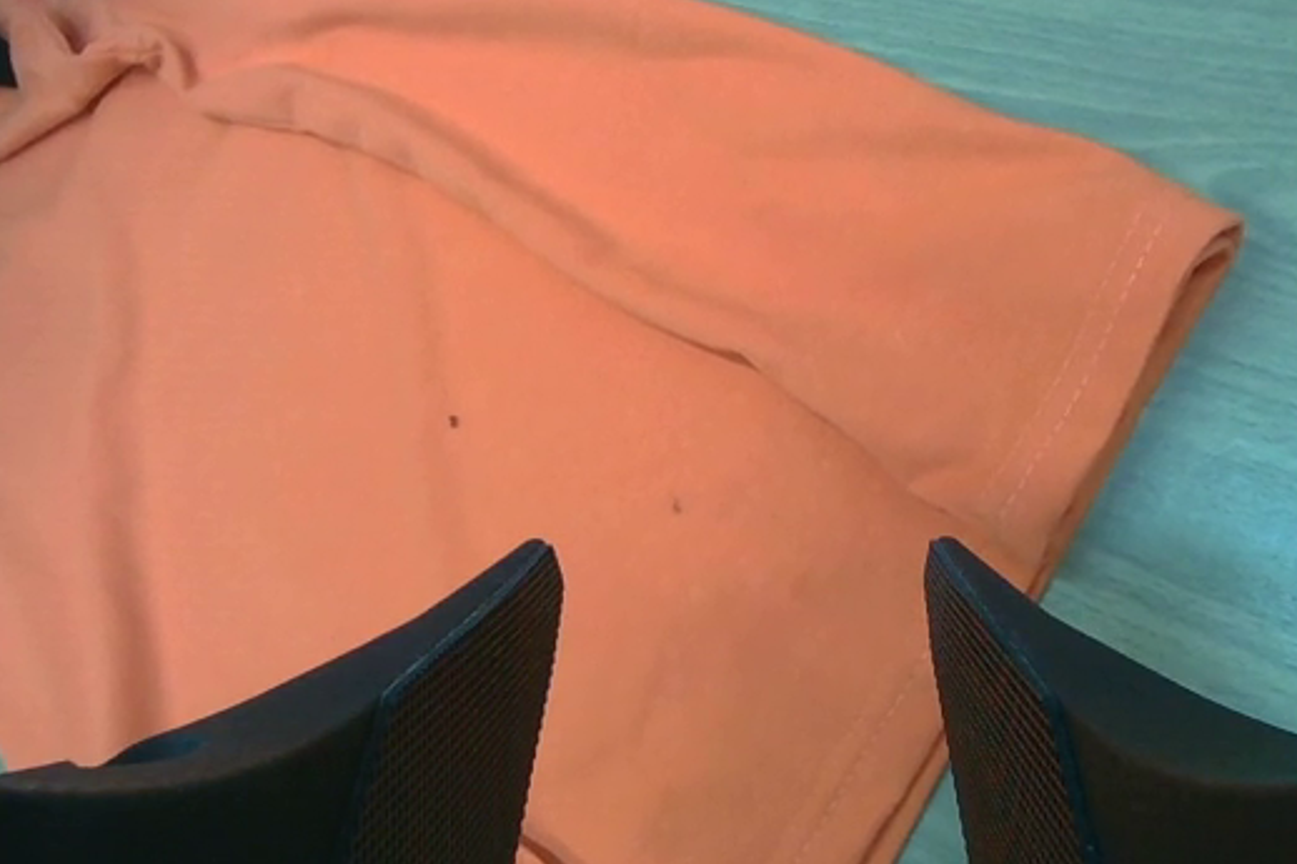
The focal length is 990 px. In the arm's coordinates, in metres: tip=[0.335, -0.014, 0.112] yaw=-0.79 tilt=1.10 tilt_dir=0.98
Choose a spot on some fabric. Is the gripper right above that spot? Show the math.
Fabric: pixel (409, 241)
Going straight down, the gripper lands at: (896, 585)
Error right in the image ≈ -0.153 m
Error up in the image ≈ 0.110 m
Image right, in the arm's axes = (cos(yaw), sin(yaw)) = (cos(-0.79), sin(-0.79)) = (0.704, -0.710)
Image up, in the arm's axes = (-sin(yaw), cos(yaw)) = (0.710, 0.704)
Move = error right * image right + error up * image up = -0.153 * (0.704, -0.710) + 0.110 * (0.710, 0.704) = (-0.030, 0.186) m
New position = tip + move = (0.335, -0.014) + (-0.030, 0.186) = (0.305, 0.172) m
Distance to move = sqrt((-0.030)^2 + 0.186^2) = 0.188 m
Lined up (within 0.02 m)? 0.188 >= 0.02, so no
